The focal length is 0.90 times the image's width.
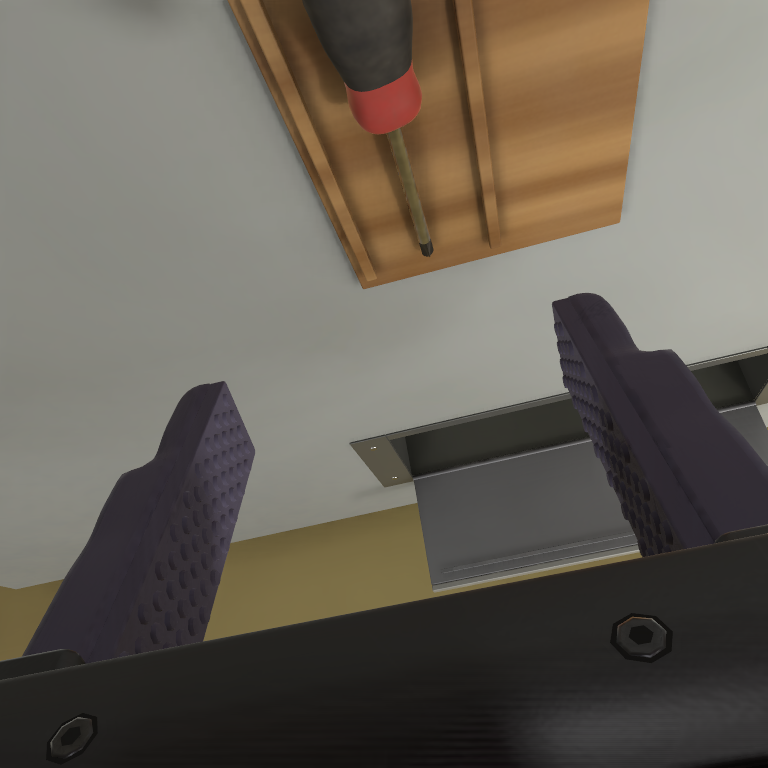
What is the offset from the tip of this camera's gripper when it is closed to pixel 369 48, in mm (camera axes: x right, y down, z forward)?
(-7, -103, 62)

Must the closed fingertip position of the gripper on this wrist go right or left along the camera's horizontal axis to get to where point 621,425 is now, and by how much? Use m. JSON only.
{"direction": "right", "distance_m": 0.032}

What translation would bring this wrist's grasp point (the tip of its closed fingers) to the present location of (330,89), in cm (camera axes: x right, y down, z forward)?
(-2.2, -10.9, 10.8)

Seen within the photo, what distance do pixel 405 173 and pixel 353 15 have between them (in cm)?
9.0

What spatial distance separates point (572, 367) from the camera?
13.0cm

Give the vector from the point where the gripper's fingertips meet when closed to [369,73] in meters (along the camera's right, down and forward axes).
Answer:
(-0.007, -0.100, 0.073)

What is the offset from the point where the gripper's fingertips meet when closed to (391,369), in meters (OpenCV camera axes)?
(0.003, -0.009, 0.332)

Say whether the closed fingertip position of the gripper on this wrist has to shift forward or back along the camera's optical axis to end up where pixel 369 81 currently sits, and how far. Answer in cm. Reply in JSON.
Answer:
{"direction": "forward", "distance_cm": 7.7}

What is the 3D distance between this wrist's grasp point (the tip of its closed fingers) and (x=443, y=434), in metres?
0.558

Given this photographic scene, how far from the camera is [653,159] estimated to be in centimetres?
33.3

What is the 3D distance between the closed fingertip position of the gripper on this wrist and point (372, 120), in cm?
13.2

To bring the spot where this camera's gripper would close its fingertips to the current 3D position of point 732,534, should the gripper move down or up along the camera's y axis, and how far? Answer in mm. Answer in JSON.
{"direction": "down", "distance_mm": 17}

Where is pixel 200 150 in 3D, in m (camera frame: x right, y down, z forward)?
(-0.075, -0.096, 0.285)

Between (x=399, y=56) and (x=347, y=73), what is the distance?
0.018 m

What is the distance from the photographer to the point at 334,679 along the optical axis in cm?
6.1

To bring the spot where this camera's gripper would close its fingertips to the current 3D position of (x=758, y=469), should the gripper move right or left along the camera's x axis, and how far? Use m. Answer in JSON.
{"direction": "right", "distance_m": 0.044}

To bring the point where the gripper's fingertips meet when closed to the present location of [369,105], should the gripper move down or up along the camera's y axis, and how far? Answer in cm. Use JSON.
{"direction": "up", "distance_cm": 9.5}

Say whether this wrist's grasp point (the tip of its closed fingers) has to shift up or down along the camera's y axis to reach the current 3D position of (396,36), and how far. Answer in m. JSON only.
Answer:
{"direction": "up", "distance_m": 0.106}

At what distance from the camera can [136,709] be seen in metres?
0.063
